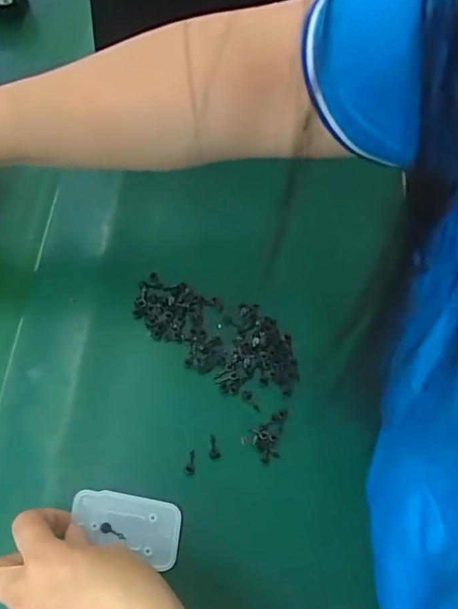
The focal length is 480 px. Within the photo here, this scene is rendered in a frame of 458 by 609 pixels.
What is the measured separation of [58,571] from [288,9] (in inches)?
12.77

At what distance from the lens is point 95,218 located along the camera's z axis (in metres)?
0.426

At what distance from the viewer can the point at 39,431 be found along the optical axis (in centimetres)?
30.7

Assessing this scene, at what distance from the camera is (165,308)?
37.1 cm

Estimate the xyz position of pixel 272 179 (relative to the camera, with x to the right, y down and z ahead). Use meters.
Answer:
(0.029, -0.092, 0.434)

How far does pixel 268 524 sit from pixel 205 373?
11.4 cm

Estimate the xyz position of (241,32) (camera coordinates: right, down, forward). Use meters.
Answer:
(0.002, -0.145, 0.318)

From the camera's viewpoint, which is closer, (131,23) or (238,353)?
(238,353)

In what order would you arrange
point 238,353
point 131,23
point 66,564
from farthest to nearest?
point 131,23 → point 238,353 → point 66,564

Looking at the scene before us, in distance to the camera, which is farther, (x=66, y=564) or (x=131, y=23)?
(x=131, y=23)

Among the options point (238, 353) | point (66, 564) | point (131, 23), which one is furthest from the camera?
point (131, 23)

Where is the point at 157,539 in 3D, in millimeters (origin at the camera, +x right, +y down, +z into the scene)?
(-45, 149, 271)

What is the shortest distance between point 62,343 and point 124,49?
186 millimetres

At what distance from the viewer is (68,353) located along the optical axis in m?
0.340

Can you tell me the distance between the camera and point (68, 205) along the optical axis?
1.362 feet

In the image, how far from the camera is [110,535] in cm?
26.7

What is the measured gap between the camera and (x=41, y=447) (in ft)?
0.994

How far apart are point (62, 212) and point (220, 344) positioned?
180 millimetres

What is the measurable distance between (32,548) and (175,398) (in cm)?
15.2

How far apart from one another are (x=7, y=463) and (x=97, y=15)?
0.362 meters

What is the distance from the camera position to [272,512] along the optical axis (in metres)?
0.303

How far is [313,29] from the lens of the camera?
0.980 feet
